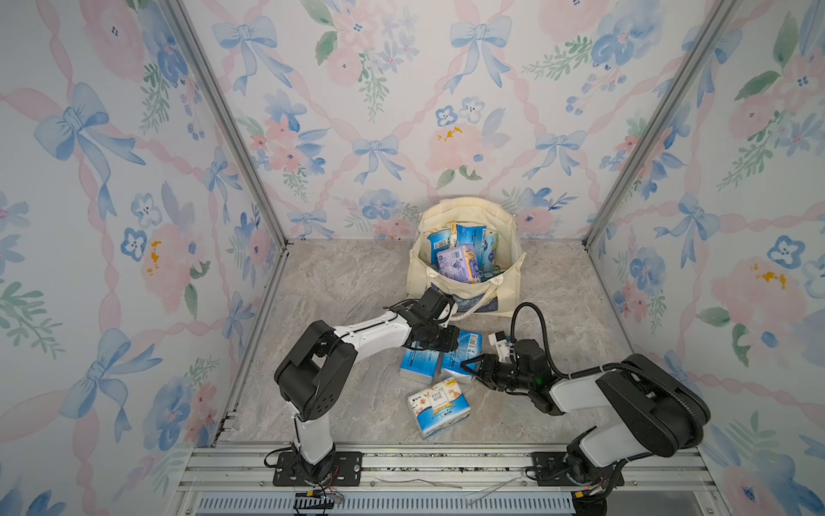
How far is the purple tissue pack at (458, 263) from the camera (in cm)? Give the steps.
Actual size ≈ 12.3 cm
Edges: (436, 263), (481, 263)
Size in pixels = 481 − 436 = 45 px
Focal length ≈ 320 px
Depth = focal length × actual size ÷ size in pixels = 320 × 12.3 ÷ 45 = 87.5 cm
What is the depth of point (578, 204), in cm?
114.4
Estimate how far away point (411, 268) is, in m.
0.894
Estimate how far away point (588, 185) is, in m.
1.087
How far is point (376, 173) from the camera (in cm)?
105.6
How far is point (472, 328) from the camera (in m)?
1.001
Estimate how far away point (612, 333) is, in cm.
99.0
